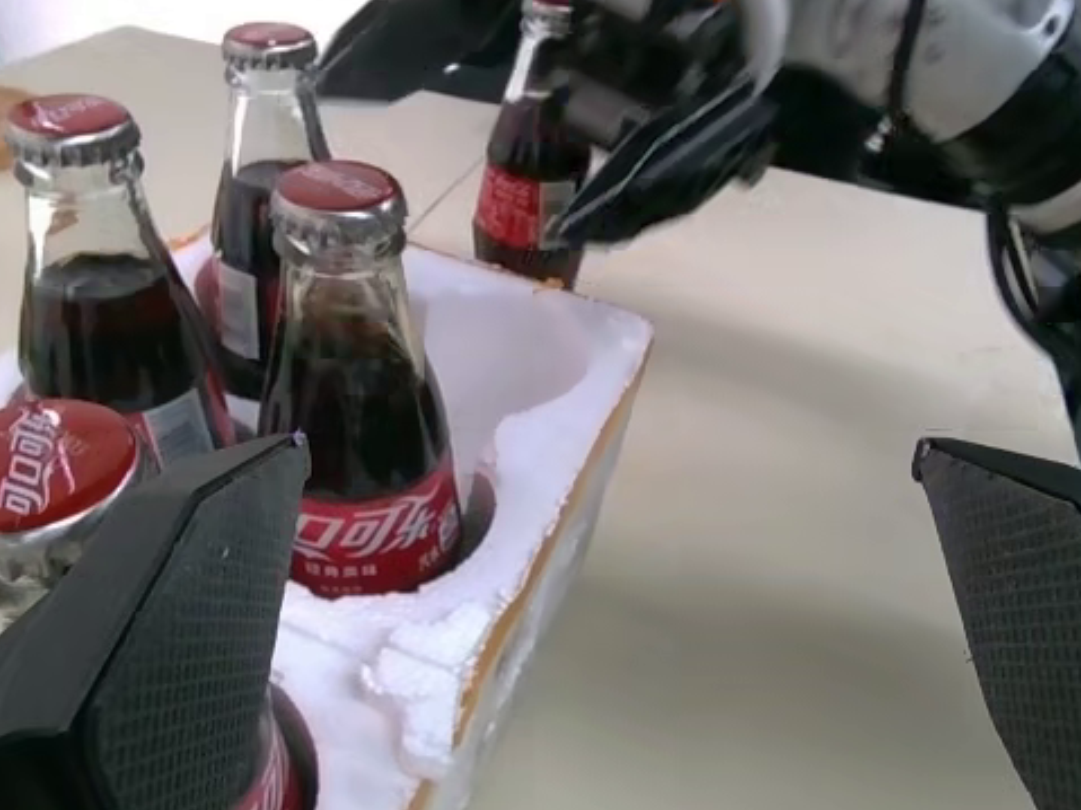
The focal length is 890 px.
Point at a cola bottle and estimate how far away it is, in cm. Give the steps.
Position in the image: (348, 384)
Edges: (267, 394), (429, 363)
Span in pixels = √((429 − 267)² + (394 − 363)²) = 165 px
True span ≈ 4.0 cm
Distance = focal length × true span ÷ span in pixels = 890 × 4.0 ÷ 165 = 21.6 cm
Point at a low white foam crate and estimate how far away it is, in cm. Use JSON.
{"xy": [405, 682], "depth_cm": 19.4}
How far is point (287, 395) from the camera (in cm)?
21.4
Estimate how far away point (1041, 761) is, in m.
0.077
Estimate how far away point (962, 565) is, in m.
0.093
